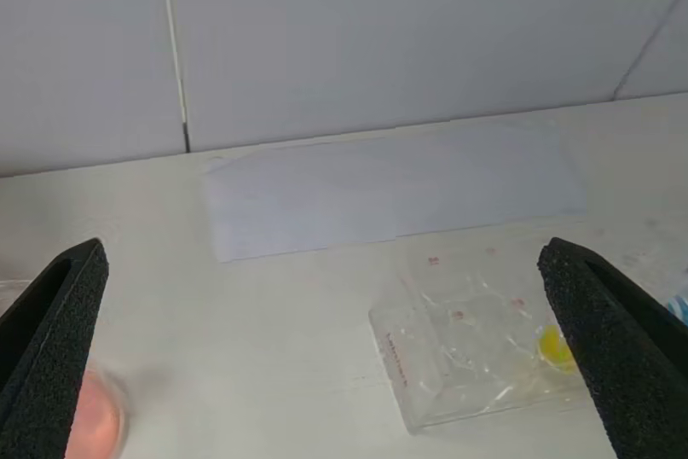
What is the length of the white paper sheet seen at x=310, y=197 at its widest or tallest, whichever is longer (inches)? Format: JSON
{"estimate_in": 12.4}
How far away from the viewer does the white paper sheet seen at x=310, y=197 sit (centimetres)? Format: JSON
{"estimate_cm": 43.4}
